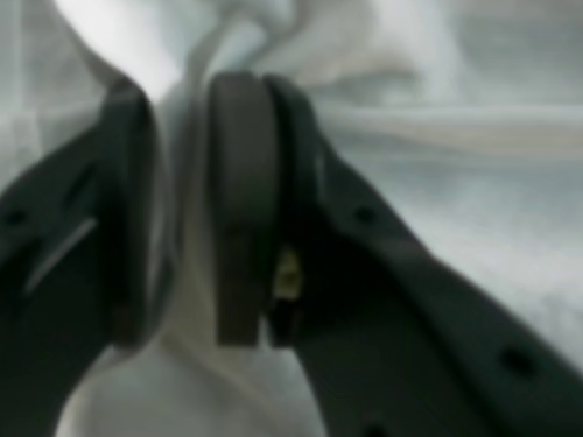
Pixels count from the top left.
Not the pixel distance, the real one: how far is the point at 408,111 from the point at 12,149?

2.9 inches

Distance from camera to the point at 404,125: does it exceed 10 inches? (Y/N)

N

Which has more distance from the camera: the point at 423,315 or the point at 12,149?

The point at 12,149

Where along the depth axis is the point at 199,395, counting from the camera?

5.1 inches

